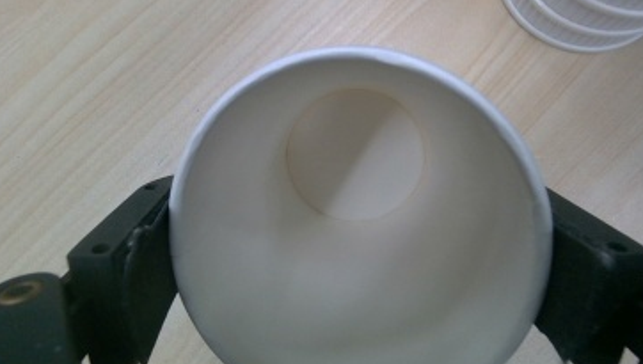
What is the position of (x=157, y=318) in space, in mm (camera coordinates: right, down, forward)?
(-32, 27, 75)

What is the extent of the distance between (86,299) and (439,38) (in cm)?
17.5

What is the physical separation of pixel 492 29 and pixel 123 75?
0.177 meters

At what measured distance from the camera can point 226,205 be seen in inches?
3.75

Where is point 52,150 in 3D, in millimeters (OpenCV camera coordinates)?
(-128, -15, 175)

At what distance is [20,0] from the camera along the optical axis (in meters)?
0.180

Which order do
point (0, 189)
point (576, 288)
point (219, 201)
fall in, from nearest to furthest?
point (576, 288)
point (219, 201)
point (0, 189)

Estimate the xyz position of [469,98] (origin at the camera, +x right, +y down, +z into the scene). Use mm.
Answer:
(26, -15, 68)

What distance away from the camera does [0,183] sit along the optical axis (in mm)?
173

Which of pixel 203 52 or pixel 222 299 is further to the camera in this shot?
pixel 203 52

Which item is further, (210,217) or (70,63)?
(70,63)

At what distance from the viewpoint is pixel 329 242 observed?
12.8 cm

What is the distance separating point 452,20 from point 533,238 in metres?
0.139

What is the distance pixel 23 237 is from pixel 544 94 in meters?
0.250

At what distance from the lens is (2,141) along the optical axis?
0.175 meters

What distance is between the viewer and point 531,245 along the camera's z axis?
0.077 metres

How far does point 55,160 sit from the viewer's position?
0.574ft

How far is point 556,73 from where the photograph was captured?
18.1 cm

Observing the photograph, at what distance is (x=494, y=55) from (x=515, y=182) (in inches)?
4.97

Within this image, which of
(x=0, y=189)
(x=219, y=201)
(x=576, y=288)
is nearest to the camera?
(x=576, y=288)

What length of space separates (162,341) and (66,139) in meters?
0.105

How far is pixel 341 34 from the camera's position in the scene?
181 millimetres

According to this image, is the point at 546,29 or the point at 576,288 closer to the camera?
the point at 576,288
